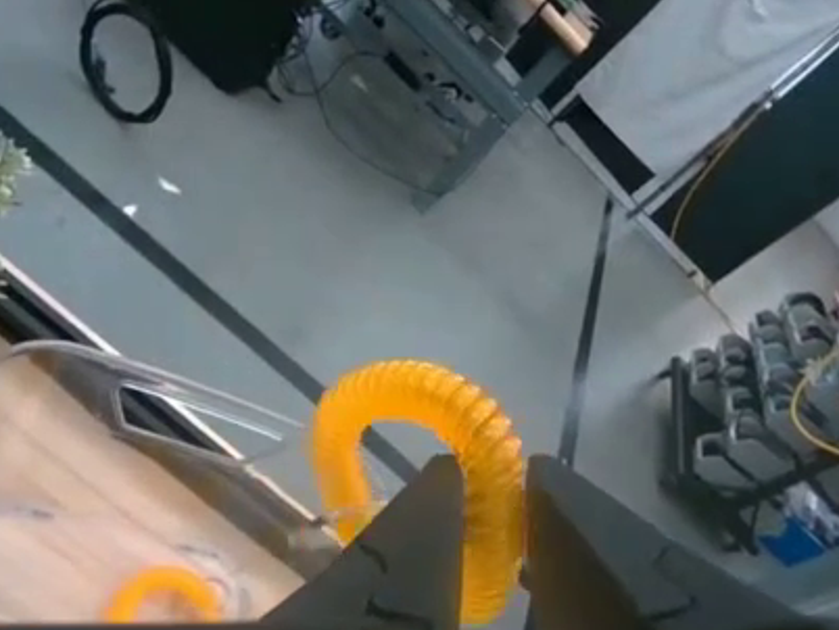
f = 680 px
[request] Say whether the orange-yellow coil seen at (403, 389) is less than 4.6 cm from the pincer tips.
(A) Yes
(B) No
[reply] A
